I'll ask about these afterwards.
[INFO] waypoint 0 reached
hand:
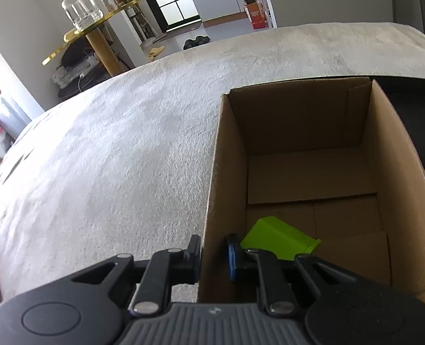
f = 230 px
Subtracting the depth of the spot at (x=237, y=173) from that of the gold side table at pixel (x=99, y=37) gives 610 mm.
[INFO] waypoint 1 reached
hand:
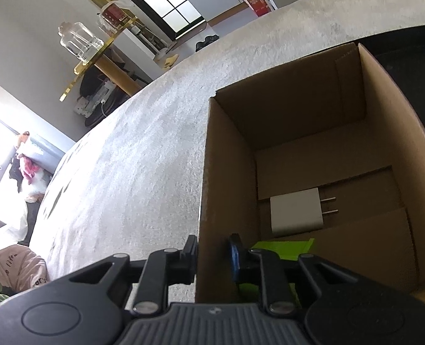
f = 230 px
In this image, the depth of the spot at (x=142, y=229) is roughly 332 mm.
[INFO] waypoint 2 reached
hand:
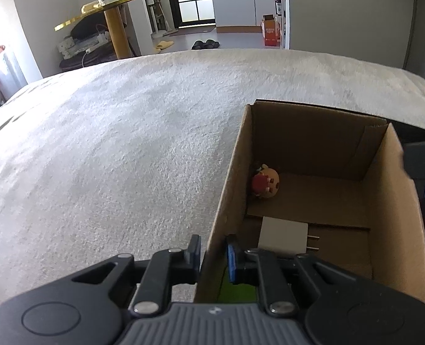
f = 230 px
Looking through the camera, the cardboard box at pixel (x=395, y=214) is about 146 mm away.
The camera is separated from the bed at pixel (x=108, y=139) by 362 mm.
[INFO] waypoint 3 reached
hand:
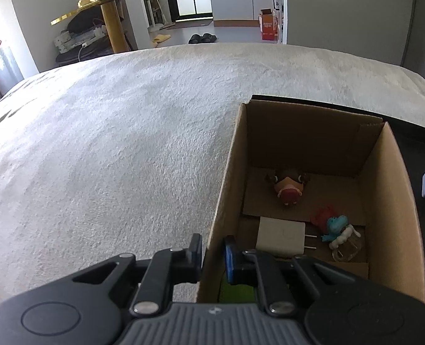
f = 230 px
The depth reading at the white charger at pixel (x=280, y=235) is 189 mm.
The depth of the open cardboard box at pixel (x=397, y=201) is 139 mm.
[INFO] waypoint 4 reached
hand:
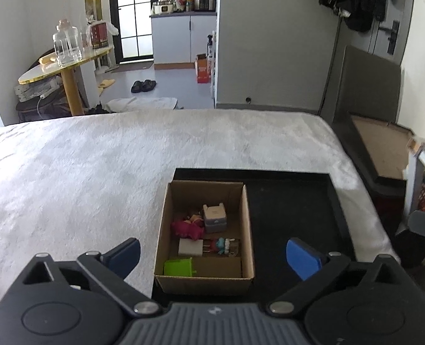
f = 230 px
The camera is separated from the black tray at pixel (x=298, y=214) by 479 mm.
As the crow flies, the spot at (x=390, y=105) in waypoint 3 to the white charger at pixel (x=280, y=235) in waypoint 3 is 396 mm.
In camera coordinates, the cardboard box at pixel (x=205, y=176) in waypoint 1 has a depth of 159 mm.
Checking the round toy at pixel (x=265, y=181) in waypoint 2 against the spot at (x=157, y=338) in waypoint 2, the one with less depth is the spot at (x=157, y=338) in waypoint 2.
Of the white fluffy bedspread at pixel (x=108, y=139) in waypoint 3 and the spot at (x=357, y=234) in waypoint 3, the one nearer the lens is the spot at (x=357, y=234) in waypoint 3.
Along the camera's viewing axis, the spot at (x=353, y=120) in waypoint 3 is 182 mm out.
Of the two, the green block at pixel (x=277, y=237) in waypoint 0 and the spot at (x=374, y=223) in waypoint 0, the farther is the spot at (x=374, y=223) in waypoint 0.
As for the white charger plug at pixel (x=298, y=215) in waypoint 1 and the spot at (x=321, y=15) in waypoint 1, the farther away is the spot at (x=321, y=15) in waypoint 1.
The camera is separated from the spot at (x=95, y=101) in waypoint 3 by 456 mm.
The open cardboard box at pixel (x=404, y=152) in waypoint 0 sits 119 mm from the camera.
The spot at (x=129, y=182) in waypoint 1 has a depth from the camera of 437 mm.
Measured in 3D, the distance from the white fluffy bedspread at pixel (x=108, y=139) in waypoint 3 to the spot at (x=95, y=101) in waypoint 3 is 180 mm.
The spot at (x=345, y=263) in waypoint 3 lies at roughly 169 mm from the camera.
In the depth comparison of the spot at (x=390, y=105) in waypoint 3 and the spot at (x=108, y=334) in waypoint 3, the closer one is the spot at (x=108, y=334) in waypoint 3.
